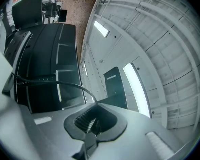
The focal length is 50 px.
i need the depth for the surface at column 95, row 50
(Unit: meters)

2.380 m

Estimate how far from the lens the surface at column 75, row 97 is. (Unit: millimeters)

207 mm

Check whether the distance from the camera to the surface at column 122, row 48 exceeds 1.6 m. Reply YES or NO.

NO

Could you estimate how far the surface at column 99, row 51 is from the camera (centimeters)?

205.4 cm

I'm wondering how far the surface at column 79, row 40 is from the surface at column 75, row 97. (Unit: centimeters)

382.2 cm

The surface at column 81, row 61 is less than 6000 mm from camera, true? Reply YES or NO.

YES

